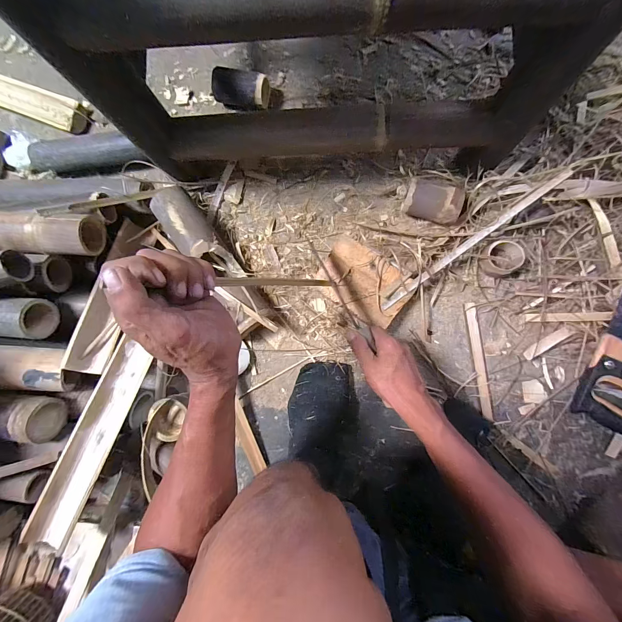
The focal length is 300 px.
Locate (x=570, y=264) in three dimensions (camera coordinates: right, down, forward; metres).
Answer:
(0.451, -0.081, 0.519)

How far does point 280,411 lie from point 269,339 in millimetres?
138

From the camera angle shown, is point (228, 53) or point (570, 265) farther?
point (228, 53)

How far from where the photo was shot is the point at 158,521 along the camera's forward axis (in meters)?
0.280

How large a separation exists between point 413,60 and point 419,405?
26.10 inches

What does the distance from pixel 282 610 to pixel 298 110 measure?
0.718 metres

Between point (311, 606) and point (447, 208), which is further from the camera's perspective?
point (447, 208)

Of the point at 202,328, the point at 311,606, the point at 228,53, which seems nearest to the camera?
the point at 311,606

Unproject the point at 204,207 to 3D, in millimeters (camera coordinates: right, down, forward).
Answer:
(-214, -207, 599)

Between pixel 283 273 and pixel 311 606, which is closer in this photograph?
pixel 311 606

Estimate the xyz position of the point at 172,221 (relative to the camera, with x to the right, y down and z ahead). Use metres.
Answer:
(-0.251, -0.162, 0.543)

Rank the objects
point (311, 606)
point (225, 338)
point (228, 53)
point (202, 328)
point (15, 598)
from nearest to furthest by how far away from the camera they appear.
point (311, 606) → point (202, 328) → point (225, 338) → point (15, 598) → point (228, 53)

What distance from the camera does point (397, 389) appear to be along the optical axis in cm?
38.1

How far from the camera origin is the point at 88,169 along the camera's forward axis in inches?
24.29

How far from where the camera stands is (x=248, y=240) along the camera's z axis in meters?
0.605

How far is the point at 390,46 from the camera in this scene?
24.07 inches

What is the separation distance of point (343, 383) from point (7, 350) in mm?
544

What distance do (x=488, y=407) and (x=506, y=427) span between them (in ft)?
0.140

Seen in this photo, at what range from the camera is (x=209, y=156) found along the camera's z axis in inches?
21.76

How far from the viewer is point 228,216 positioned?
2.015 feet

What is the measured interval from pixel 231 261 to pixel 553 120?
64.6 cm

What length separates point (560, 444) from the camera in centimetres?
51.0

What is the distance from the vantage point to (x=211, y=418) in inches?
10.82
